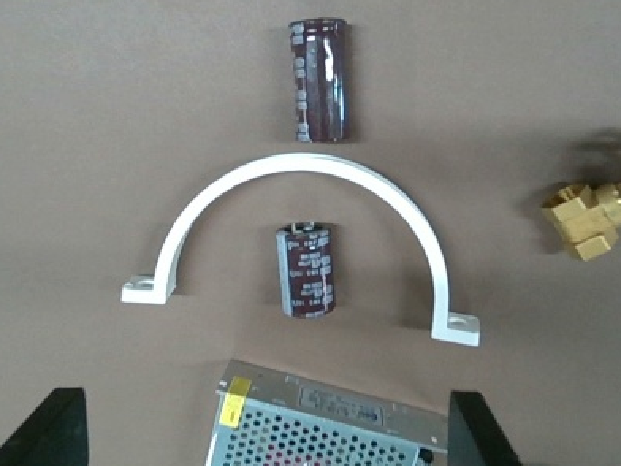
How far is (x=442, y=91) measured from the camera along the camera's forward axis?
0.33m

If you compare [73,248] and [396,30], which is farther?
[73,248]

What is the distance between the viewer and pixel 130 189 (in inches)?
13.88

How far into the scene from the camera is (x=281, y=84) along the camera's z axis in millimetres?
332

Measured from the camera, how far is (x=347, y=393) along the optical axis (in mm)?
369

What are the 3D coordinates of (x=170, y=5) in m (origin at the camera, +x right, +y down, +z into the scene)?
(-0.076, -0.124, 0.326)

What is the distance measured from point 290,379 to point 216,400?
5.0 cm

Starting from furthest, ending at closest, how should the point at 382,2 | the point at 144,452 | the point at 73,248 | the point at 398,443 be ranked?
the point at 144,452, the point at 73,248, the point at 398,443, the point at 382,2

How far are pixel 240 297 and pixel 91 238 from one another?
0.09 metres

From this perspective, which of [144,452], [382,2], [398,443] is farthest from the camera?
[144,452]

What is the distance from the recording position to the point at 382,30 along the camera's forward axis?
1.053ft

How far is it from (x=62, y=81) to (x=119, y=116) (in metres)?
0.04

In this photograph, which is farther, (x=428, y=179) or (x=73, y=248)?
(x=73, y=248)

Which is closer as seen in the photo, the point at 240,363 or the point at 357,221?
the point at 357,221

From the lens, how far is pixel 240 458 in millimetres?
351

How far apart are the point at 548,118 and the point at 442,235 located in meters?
0.09

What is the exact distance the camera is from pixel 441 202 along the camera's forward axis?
341mm

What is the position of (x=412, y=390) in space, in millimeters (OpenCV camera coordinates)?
(60, 93, 370)

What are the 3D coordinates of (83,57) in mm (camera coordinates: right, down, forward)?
(-127, -98, 336)

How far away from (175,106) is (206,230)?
0.07m

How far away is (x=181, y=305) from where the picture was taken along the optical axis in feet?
1.21

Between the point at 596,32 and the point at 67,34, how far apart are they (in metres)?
0.28

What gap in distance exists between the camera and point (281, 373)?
1.221 feet
